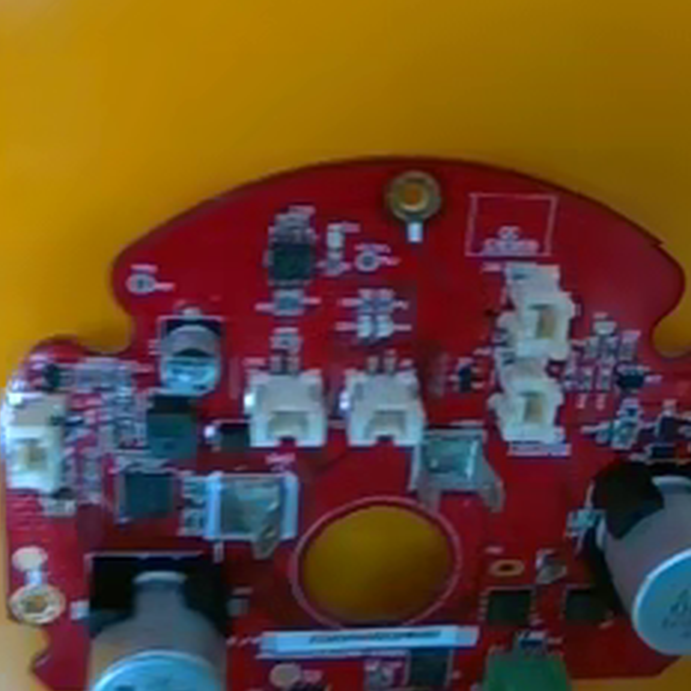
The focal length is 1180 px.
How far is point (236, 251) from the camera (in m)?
0.13
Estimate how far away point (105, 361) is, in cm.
13.1
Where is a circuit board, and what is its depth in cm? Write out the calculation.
Position in the image: (486, 358)
Opposite edges: (5, 482), (690, 455)
Size in pixels = sqrt((690 - 5)^2 + (482 - 455)^2) = 686 px
Actual size ≈ 8.2 cm
Depth = focal length * actual size / size in pixels = 1180 * 8.2 / 686 = 14.1 cm
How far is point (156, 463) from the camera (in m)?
0.14
